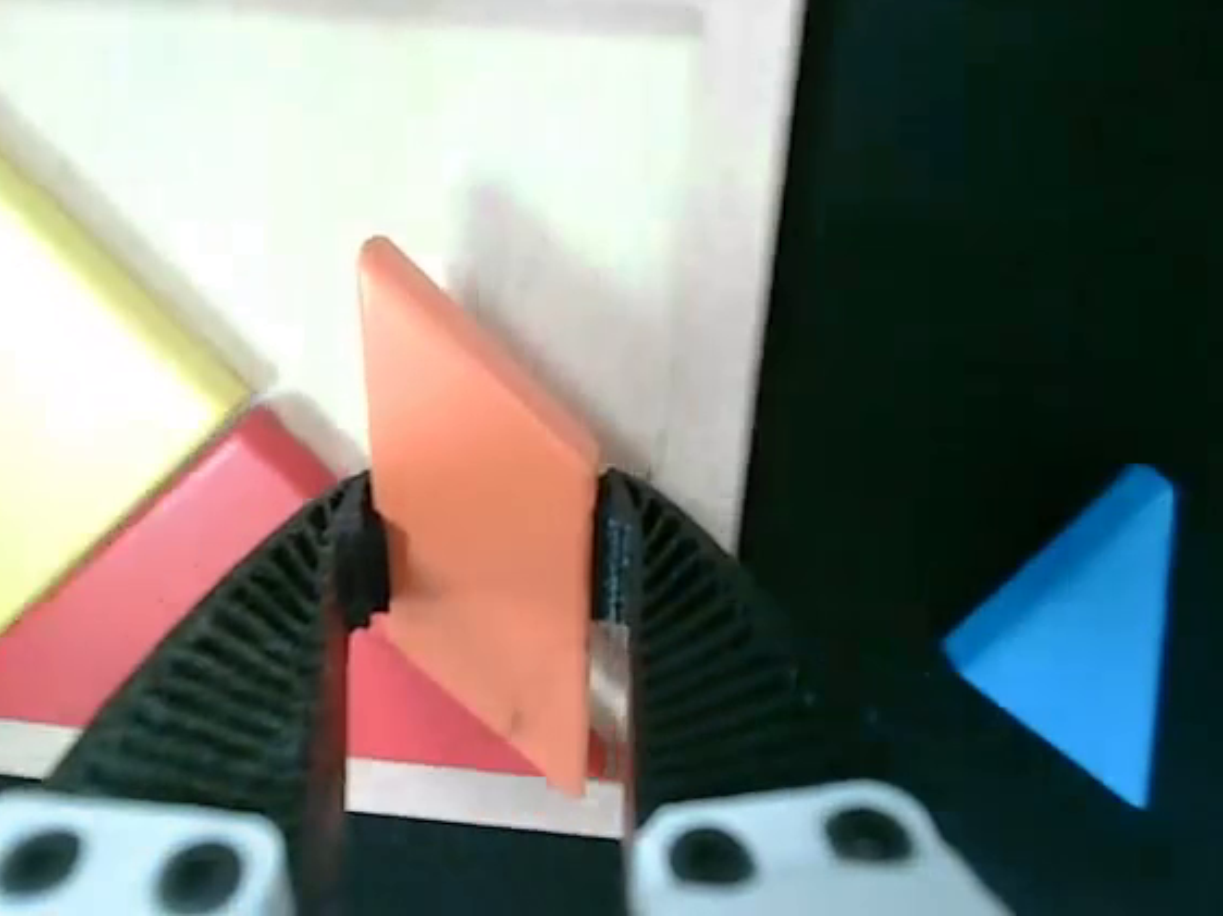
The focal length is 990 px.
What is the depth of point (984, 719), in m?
0.144
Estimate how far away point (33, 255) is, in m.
0.128
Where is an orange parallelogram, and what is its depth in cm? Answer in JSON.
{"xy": [484, 505], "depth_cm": 12.3}
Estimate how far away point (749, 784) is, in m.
0.084
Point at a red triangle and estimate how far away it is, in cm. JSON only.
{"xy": [153, 612], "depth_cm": 14.6}
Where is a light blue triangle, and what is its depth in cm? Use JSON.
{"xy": [1082, 621], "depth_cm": 12.9}
